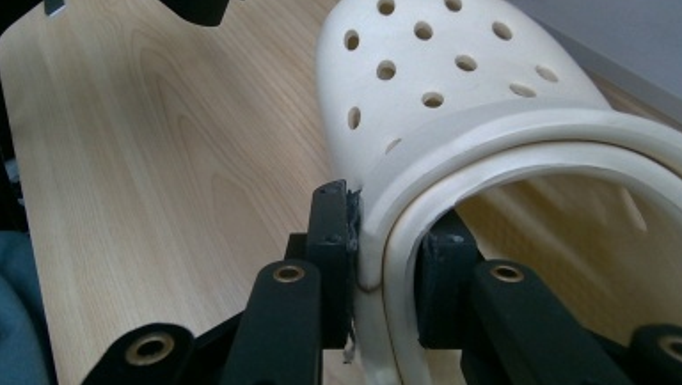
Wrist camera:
Question: So which is further, the surface at <157, 307> or the surface at <297, 293>?
Answer: the surface at <157, 307>

Question: So which is further, the surface at <98, 57> or the surface at <402, 43>?
Answer: the surface at <98, 57>

Question: So which is further, the surface at <158, 169> or the surface at <560, 281>?
Answer: the surface at <158, 169>

Question: What's the camera's distance to the surface at <112, 238>? Give it in meters.
Answer: 0.231 m

Question: The surface at <402, 43> to the surface at <98, 57>, how far? Give it in meters.
Answer: 0.297 m

Question: Distance of the surface at <158, 169> relative to the surface at <297, 293>? Give it in meters.
Answer: 0.208 m

Question: How far does the surface at <157, 307> sit from the surface at <112, 238>? Give it in meters.
Answer: 0.059 m

